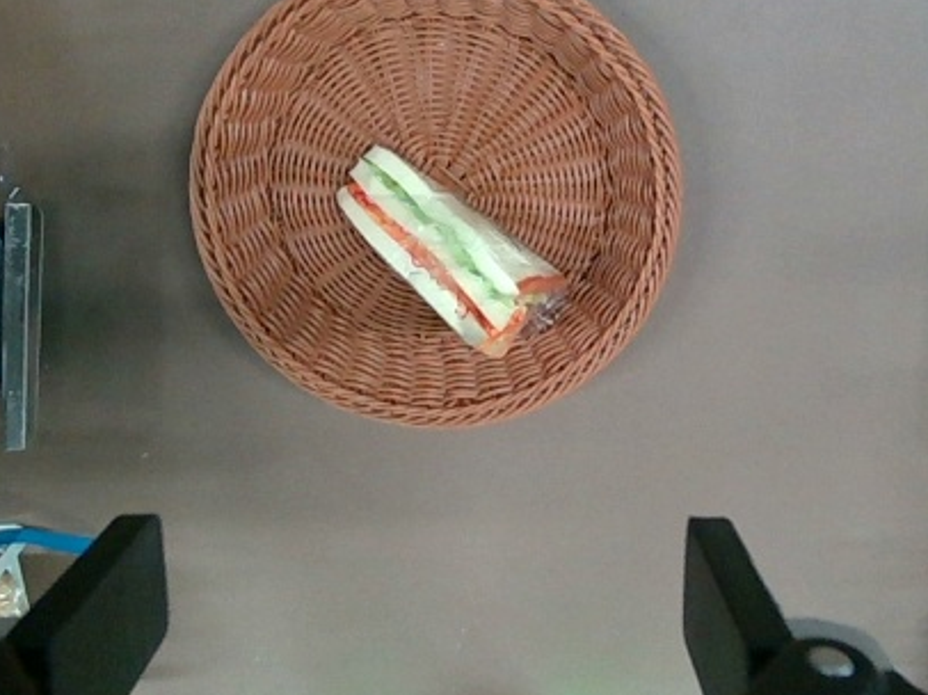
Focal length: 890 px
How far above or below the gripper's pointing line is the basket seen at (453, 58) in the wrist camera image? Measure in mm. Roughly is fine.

103 up

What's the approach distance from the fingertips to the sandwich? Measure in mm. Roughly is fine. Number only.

321

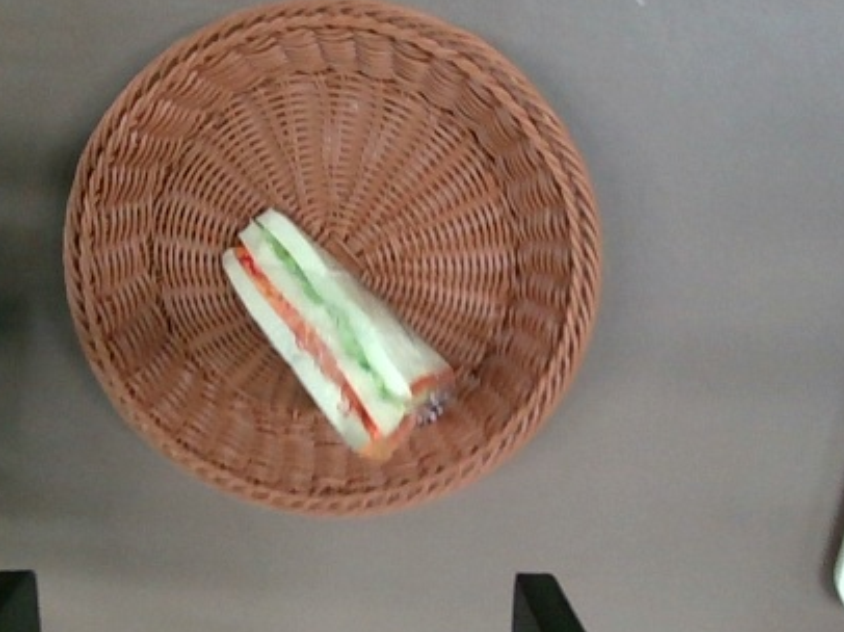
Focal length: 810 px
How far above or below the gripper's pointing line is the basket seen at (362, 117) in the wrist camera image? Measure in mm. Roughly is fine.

119 up

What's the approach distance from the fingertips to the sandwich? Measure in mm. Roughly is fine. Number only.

234

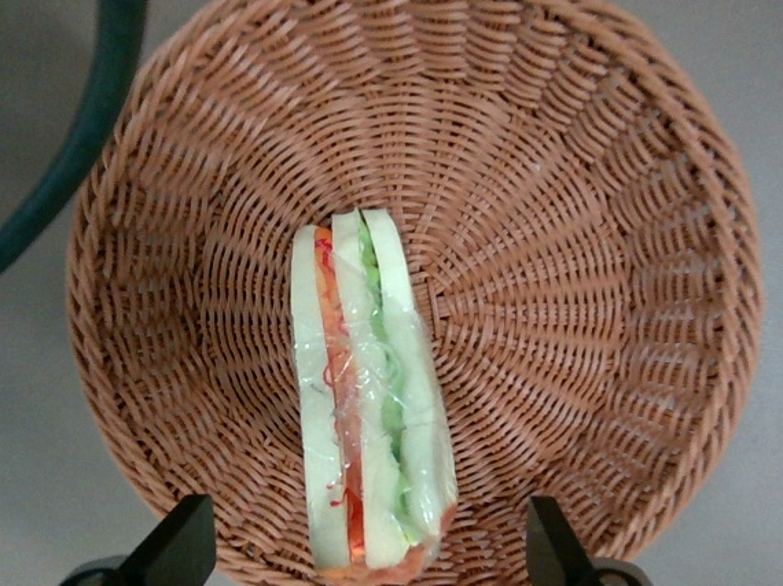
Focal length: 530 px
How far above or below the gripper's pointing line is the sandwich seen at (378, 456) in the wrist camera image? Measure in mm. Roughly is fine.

7 up

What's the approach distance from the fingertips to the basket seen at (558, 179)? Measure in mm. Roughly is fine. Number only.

102

